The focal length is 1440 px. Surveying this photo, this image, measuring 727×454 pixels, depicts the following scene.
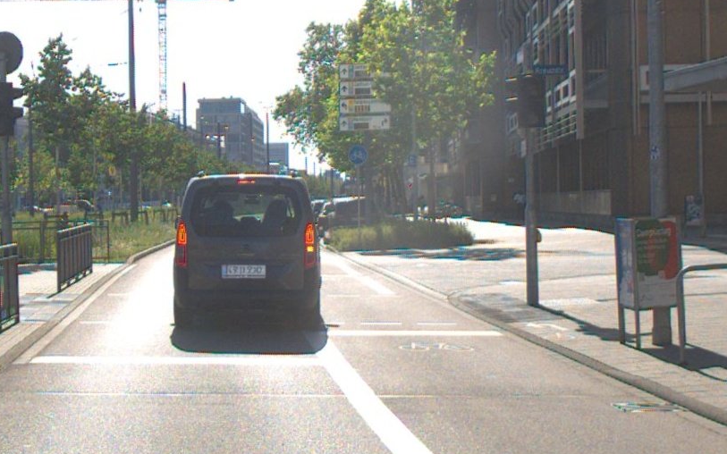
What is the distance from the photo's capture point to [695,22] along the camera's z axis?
5350cm

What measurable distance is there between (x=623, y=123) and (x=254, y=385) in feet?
142

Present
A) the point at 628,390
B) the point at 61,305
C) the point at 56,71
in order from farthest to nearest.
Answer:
1. the point at 56,71
2. the point at 61,305
3. the point at 628,390

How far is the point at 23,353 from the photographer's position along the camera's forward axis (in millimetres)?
14243

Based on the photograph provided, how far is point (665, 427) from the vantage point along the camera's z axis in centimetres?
1028

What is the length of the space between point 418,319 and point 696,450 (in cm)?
955

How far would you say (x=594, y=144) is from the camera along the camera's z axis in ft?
195

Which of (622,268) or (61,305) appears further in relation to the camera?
(61,305)

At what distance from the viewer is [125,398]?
1126 cm

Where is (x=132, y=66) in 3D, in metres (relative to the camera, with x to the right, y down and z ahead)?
(-9.92, -6.61, 61.57)

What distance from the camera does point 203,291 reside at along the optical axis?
16.7 meters

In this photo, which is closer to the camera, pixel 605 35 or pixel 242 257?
pixel 242 257

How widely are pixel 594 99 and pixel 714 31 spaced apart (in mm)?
4783

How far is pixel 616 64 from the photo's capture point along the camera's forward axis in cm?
5391

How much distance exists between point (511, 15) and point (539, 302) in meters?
57.1

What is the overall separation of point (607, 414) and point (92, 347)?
19.9 ft

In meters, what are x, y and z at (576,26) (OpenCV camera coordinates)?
(7.77, -7.05, 54.23)

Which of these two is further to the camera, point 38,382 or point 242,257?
point 242,257

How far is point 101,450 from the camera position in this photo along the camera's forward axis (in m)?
8.95

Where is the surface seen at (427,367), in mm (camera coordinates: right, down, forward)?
(581, 1236, 13461)

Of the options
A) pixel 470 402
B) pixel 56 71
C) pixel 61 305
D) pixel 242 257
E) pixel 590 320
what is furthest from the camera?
pixel 56 71

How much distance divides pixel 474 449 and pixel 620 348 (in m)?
6.22

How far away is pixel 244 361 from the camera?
45.3ft
